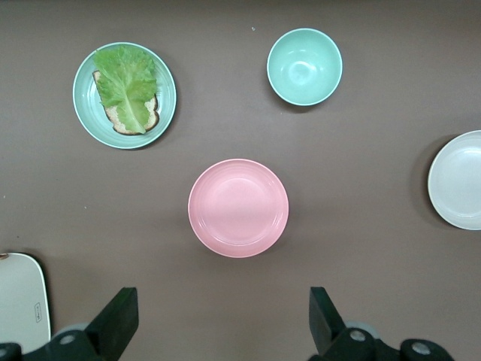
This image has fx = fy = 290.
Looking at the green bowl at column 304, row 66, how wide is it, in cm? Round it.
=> Just about 14 cm.
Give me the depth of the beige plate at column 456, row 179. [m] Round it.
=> The camera is 0.58 m from the beige plate at column 456, row 179.
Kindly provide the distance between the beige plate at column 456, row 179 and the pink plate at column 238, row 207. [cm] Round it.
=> About 44 cm apart.
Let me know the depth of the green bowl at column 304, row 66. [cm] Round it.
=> The camera is 56 cm from the green bowl at column 304, row 66.
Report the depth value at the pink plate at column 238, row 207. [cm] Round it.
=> The depth is 60 cm.
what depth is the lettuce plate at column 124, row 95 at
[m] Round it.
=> Depth: 0.55 m.
